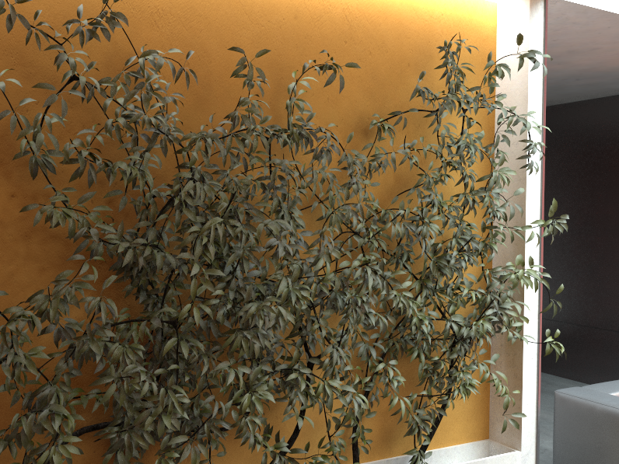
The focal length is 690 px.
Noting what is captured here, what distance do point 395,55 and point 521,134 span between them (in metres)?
0.87

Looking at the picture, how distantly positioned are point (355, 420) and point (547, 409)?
3.64 metres

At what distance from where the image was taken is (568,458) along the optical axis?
419cm

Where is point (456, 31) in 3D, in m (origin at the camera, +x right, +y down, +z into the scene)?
(0.85, -1.15, 3.94)

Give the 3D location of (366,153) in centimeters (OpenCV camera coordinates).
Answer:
(30, -42, 365)

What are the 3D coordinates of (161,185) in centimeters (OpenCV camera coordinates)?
(-63, -20, 292)

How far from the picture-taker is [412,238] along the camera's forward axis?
3549mm

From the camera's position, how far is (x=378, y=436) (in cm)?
374

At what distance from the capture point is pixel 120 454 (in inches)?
113

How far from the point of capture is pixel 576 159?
7.42 m

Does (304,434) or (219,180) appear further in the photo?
(304,434)

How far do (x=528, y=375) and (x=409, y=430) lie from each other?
854mm

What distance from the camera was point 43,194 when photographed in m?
2.84

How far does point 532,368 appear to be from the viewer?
396 centimetres

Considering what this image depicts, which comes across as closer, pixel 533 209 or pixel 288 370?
pixel 288 370

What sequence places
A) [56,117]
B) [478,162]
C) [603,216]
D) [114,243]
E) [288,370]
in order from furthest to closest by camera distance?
[603,216] > [478,162] > [288,370] > [114,243] > [56,117]

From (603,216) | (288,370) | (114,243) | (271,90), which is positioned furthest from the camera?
(603,216)

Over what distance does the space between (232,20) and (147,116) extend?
0.84 m

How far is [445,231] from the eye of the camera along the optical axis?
394 cm

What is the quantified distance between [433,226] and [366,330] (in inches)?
24.8

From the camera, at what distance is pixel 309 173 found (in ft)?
11.0

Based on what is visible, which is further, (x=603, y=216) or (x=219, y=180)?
(x=603, y=216)

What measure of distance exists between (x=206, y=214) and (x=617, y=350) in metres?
5.55
